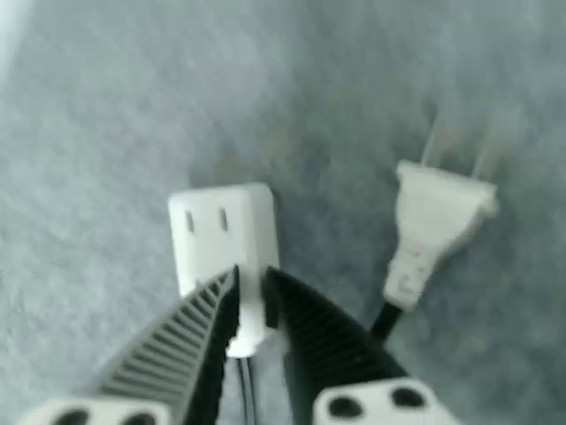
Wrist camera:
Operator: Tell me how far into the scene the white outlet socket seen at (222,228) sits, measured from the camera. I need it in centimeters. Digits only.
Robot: 13.6
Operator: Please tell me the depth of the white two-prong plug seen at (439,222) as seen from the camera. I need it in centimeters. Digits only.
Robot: 11.4
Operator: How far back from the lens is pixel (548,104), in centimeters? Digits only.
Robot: 11.5
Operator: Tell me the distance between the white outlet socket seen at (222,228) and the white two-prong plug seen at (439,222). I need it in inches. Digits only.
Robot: 2.7
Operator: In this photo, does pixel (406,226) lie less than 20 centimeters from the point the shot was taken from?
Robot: Yes
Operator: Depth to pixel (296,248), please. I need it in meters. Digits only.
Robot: 0.147
